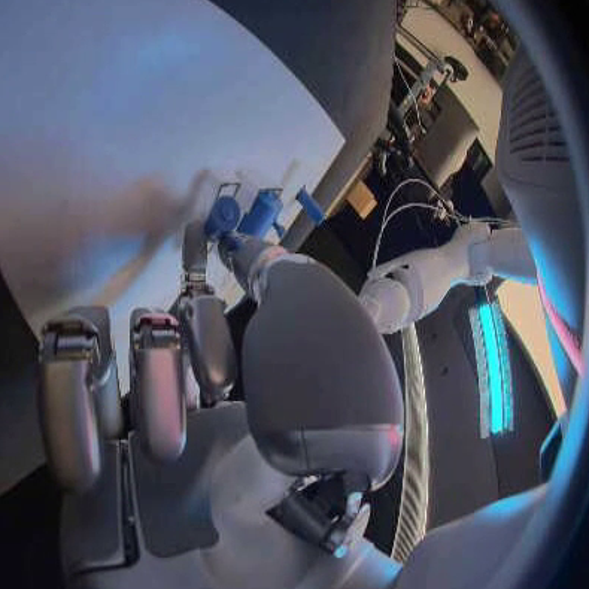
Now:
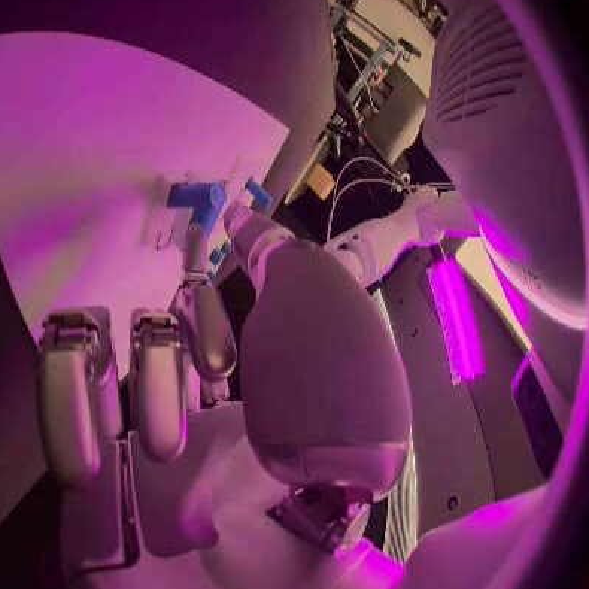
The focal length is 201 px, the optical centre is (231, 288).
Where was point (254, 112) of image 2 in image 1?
[316, 113]
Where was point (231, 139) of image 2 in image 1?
[290, 140]
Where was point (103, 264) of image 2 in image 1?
[129, 270]
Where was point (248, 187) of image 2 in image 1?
[299, 198]
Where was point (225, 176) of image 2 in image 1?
[279, 183]
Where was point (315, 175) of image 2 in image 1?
[356, 191]
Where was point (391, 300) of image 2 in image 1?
[424, 334]
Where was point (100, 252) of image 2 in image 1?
[126, 256]
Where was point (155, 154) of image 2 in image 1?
[203, 142]
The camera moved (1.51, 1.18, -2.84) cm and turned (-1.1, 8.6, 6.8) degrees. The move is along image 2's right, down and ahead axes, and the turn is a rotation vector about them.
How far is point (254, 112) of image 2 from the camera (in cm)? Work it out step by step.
Match in image 1: (316, 113)
Lens distortion: too large to triangulate
Depth by eye ≈ 18.4 cm
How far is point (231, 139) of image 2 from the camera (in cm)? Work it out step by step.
Match in image 1: (290, 140)
Lens distortion: too large to triangulate
Depth by eye ≈ 18.4 cm
